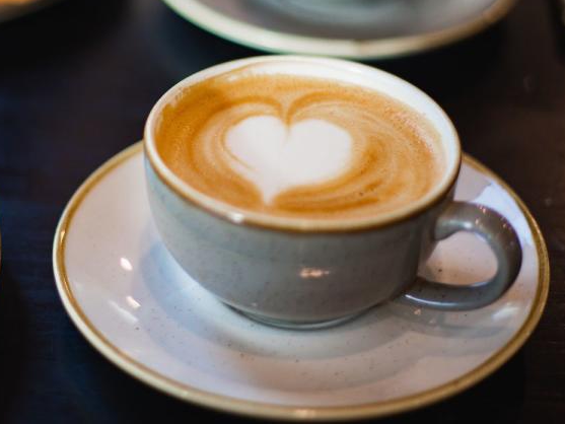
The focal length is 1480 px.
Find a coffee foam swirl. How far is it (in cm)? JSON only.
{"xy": [299, 146], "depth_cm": 47.8}
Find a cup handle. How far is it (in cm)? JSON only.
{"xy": [494, 240], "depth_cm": 43.3}
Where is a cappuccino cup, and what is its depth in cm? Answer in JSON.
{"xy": [311, 190], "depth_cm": 45.7}
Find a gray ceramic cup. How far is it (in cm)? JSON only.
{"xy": [324, 248], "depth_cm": 42.3}
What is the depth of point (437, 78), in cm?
61.9
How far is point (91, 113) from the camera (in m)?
0.596
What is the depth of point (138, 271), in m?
0.475
